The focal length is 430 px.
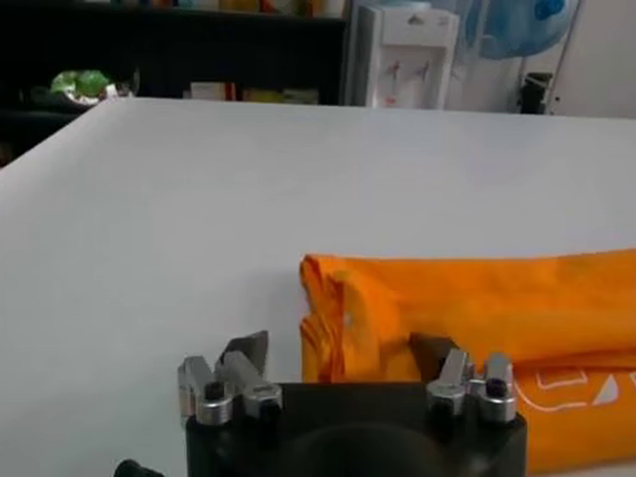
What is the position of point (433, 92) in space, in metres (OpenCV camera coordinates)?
(0.426, -0.538, 1.570)

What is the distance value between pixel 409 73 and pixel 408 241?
4.459 ft

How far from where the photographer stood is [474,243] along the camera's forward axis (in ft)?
1.083

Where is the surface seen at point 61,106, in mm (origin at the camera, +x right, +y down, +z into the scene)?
(-972, -497, 1611)

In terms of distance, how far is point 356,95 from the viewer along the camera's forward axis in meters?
1.637

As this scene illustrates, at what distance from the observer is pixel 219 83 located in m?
1.757

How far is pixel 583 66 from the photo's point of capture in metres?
1.911

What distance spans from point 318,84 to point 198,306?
174.2 centimetres

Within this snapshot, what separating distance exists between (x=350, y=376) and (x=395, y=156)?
1.046 ft

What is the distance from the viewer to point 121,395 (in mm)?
198

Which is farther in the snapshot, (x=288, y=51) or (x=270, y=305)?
(x=288, y=51)

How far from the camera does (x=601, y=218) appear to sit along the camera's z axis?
0.377m

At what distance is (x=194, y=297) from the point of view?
10.23 inches

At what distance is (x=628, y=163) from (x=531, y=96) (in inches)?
60.36

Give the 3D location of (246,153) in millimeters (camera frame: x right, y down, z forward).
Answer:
(-78, -92, 465)

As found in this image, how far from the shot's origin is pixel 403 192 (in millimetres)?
403

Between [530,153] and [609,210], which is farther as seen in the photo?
[530,153]

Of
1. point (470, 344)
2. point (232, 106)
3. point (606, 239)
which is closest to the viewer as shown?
point (470, 344)

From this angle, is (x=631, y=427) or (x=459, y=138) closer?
(x=631, y=427)

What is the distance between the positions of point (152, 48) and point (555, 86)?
5.269 ft

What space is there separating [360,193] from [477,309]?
0.171m

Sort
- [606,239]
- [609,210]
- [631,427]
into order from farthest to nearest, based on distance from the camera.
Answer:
[609,210] > [606,239] > [631,427]

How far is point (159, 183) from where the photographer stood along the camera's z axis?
393mm
